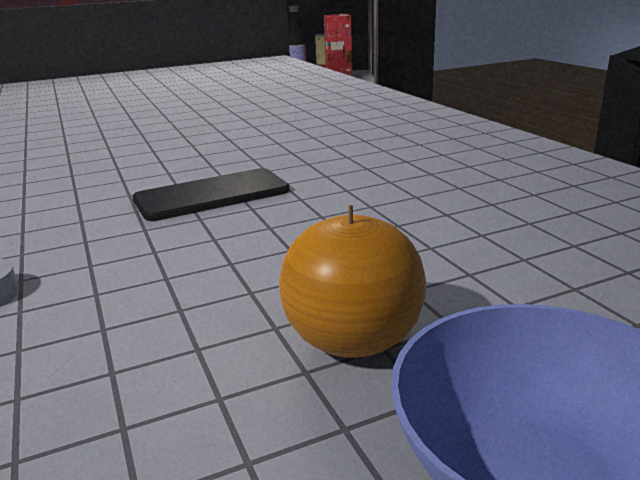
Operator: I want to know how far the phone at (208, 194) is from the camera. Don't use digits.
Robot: five hundred seventy millimetres
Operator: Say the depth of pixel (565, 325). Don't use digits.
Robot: two hundred ninety-three millimetres
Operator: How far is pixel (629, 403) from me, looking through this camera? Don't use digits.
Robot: two hundred seventy-one millimetres
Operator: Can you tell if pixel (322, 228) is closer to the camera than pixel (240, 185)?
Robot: yep
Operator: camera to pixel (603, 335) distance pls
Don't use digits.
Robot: two hundred eighty-four millimetres
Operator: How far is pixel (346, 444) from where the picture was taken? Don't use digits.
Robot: two hundred seventy-nine millimetres
